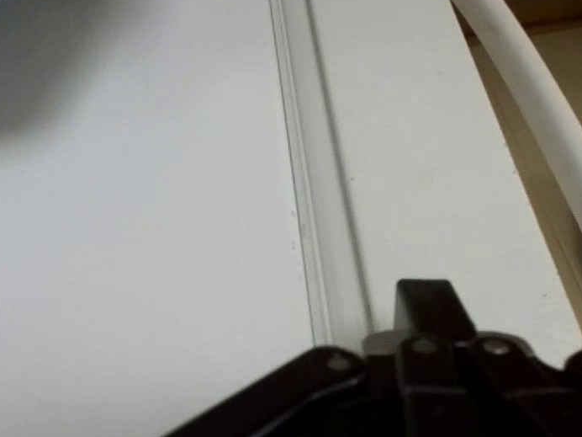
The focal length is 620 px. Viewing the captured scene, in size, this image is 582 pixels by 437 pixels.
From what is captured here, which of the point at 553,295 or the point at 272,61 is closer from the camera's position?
the point at 553,295

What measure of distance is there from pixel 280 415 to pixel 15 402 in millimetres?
147

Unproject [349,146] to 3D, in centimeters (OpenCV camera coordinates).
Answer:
(2.4, -3.0, 25.8)

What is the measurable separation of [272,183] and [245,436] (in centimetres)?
16.5

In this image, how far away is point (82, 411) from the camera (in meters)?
0.208

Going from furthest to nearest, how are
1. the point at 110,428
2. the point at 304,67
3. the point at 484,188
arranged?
the point at 304,67 > the point at 484,188 > the point at 110,428

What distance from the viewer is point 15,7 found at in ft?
1.122

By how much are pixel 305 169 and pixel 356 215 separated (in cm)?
3.4

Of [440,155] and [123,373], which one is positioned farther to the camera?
[440,155]

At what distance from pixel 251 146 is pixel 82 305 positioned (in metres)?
0.095

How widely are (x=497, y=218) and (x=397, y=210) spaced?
0.122 feet

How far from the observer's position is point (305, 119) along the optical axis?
272 mm

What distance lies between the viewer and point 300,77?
0.945ft

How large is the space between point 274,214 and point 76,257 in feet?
0.261

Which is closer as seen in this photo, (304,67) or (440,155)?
(440,155)

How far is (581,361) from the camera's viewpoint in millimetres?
118

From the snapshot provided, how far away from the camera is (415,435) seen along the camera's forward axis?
90 mm

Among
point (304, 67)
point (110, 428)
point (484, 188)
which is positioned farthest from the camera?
point (304, 67)

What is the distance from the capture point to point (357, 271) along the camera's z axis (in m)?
0.222

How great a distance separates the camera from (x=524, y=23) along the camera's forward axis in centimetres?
130.0

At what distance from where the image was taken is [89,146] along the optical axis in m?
0.277

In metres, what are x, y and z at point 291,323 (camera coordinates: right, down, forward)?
(0.000, 0.037, 0.217)

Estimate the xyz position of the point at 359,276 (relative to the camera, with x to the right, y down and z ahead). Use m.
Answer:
(0.025, 0.021, 0.221)
